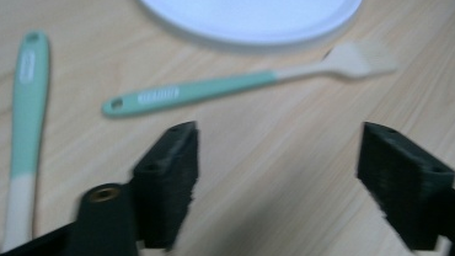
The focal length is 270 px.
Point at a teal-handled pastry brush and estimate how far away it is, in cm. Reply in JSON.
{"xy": [241, 85], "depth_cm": 17.3}
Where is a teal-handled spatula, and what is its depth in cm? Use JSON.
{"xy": [26, 117], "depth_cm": 14.7}
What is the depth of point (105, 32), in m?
0.191
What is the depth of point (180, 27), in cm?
18.8
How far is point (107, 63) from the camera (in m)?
0.178
